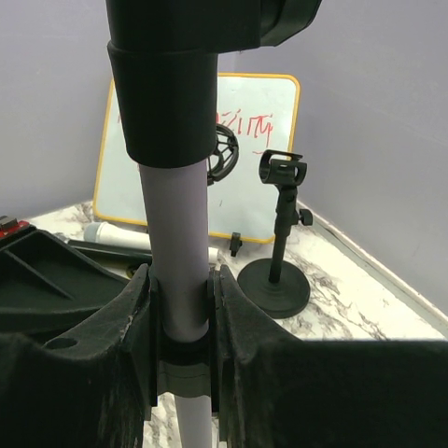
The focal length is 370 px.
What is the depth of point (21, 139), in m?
0.68
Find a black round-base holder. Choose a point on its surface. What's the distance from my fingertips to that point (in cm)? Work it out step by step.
Where the fingertips would meet: at (189, 274), depth ≈ 14.9 cm
Black round-base holder: at (282, 299), depth ≈ 53.3 cm
Ahead = object depth - fingertip depth = 53.3 - 14.9 = 38.4 cm
Right of the fingertips ≈ 12.0 cm
Down from the fingertips ≈ 8.6 cm
Total distance = √(ahead² + right² + down²) = √(38.4² + 12.0² + 8.6²) = 41.1 cm
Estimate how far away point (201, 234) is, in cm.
11.0
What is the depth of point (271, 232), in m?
0.59
